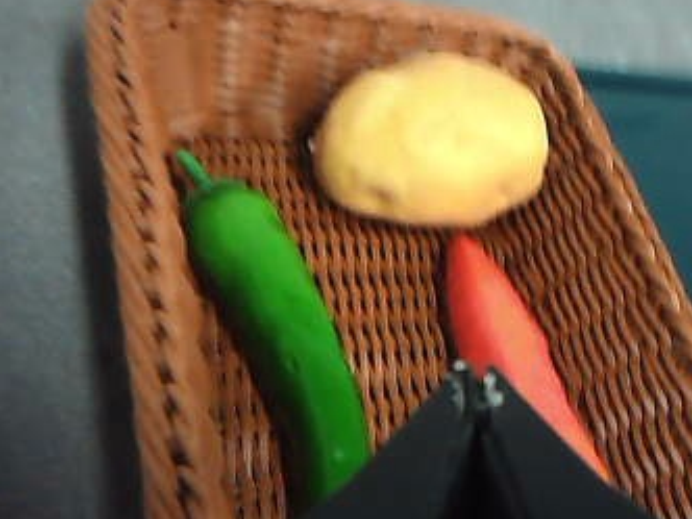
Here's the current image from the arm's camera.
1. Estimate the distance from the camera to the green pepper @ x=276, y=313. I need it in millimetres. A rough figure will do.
294 mm
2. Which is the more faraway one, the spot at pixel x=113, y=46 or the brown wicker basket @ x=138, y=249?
the spot at pixel x=113, y=46
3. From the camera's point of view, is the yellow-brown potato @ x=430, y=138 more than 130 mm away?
yes
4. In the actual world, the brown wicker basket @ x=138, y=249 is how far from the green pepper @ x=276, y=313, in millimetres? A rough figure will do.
49 mm
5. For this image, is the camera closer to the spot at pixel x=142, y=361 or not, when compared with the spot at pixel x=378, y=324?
yes
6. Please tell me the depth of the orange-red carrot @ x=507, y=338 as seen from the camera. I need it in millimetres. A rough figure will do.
324 mm
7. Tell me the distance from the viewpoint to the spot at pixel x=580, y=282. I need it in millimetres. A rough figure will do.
357 mm
